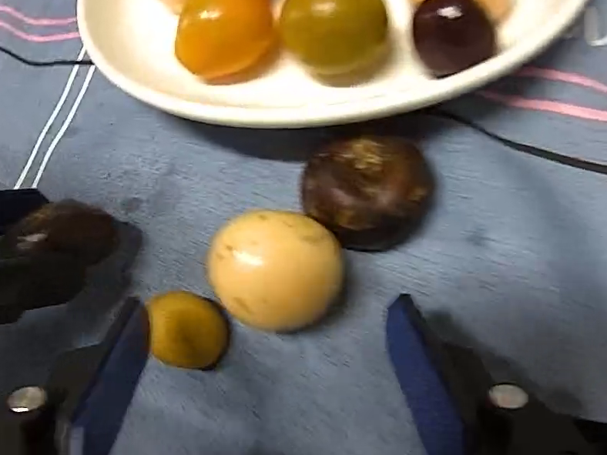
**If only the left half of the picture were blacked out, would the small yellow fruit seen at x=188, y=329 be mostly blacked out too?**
Yes

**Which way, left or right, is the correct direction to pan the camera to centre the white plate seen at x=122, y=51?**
Left

